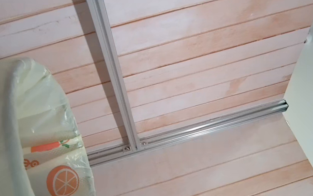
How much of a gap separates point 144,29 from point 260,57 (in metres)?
0.37

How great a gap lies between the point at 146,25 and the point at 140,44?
0.05m

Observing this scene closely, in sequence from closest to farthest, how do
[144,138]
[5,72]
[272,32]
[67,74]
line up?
[5,72] < [67,74] < [272,32] < [144,138]

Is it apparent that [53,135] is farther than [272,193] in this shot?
No

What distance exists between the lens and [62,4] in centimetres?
53.5

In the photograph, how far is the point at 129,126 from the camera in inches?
31.03

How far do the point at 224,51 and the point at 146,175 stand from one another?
1.437ft

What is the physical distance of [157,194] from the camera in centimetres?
80.6

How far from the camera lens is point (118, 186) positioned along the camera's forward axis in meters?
0.83

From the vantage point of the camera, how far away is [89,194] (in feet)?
1.40

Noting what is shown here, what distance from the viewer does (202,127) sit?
2.988 feet

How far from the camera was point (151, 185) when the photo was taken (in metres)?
0.82

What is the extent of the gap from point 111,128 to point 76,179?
15.51 inches

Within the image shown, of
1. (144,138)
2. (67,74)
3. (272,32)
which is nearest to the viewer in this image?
(67,74)

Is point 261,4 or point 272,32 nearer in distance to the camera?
point 261,4

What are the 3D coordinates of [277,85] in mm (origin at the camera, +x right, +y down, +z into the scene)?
(423, -35, 903)

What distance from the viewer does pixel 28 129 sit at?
1.314 ft

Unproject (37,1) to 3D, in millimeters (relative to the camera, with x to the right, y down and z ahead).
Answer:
(-218, -161, 517)

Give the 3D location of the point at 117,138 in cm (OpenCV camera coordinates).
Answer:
(-13.0, 13.3, 87.1)

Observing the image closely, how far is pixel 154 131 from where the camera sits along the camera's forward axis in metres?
0.89

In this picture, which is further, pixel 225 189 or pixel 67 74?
pixel 225 189

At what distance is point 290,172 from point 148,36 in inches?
24.31

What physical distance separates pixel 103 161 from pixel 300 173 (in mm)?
664
